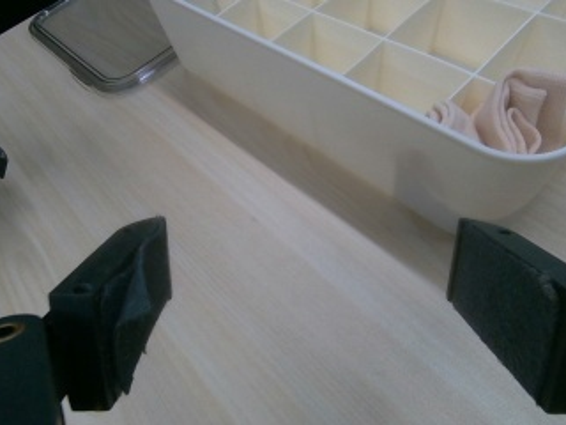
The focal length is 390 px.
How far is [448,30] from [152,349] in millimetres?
279

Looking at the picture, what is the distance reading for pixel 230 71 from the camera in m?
0.255

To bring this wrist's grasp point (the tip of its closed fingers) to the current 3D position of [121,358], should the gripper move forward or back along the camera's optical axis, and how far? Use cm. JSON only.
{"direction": "back", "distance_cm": 4.2}

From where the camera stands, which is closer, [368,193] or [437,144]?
[437,144]

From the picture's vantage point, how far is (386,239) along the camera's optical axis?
21.5 centimetres

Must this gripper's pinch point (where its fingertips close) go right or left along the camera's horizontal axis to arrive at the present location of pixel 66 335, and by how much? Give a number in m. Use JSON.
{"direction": "left", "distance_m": 0.043}

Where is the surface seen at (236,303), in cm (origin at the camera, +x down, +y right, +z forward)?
(5.0, -2.6, 20.9)

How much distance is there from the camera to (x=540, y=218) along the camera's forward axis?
20.8cm

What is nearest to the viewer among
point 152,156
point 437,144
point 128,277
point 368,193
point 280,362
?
point 128,277

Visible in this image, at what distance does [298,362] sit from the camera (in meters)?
0.189

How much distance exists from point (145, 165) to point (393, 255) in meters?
0.179

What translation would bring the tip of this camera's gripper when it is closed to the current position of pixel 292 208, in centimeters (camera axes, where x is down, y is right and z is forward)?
(-0.9, 0.0, 12.3)

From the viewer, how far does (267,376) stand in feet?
0.615

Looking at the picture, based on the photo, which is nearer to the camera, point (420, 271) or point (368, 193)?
point (420, 271)

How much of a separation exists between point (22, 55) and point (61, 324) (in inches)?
16.83

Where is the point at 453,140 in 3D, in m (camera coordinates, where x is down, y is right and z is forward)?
(-0.028, 0.066, 0.150)

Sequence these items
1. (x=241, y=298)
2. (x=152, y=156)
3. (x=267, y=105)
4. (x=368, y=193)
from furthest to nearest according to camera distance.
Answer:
(x=152, y=156), (x=267, y=105), (x=368, y=193), (x=241, y=298)

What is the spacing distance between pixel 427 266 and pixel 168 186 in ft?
0.555

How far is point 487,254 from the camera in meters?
0.085

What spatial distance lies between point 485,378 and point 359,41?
200 mm

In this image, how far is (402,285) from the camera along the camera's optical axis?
0.201 meters

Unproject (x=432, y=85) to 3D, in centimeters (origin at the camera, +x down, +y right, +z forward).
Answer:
(-7.4, 8.8, 22.7)

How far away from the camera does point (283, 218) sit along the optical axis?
0.764 feet

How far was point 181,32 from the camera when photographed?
0.877 feet

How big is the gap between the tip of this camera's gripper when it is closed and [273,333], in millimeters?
103

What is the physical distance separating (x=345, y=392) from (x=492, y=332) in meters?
0.112

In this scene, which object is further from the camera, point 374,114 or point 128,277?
point 374,114
